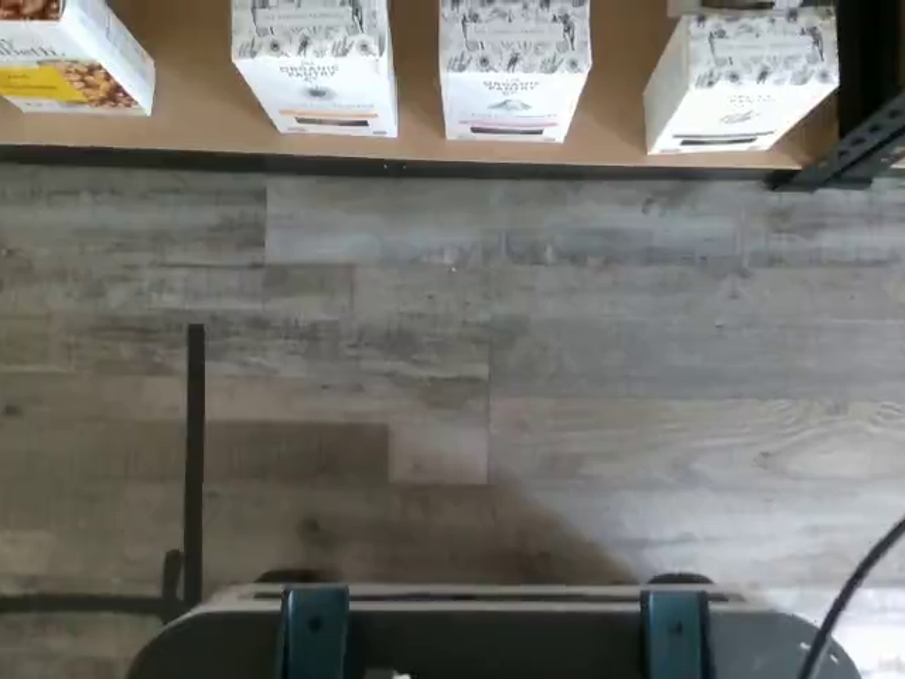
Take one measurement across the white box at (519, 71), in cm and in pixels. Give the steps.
Real size ≈ 11.9 cm
Edge pixels: (440, 71), (588, 71)
Size in the image = 588 - 440 = 148 px
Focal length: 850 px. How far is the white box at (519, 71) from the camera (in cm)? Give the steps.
Depth = focal length * real size / size in the image = 850 * 11.9 / 148 = 68.3 cm
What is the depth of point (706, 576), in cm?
90.1
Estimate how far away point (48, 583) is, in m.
0.910
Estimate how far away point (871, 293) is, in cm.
92.8
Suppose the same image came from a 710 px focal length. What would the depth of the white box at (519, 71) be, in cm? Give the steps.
Depth = focal length * real size / size in the image = 710 * 11.9 / 148 = 57.1 cm
